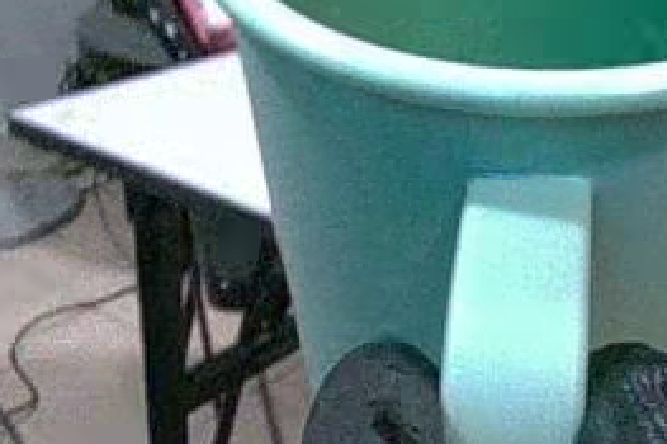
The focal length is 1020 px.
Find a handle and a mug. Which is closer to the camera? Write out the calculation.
Handle: at (518, 290), depth ≈ 8.4 cm
Mug: at (559, 8), depth ≈ 15.6 cm
Compare the depths: 8.4 < 15.6
Answer: handle
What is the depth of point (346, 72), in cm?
9.4
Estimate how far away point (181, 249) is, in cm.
74.5
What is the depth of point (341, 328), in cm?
13.2
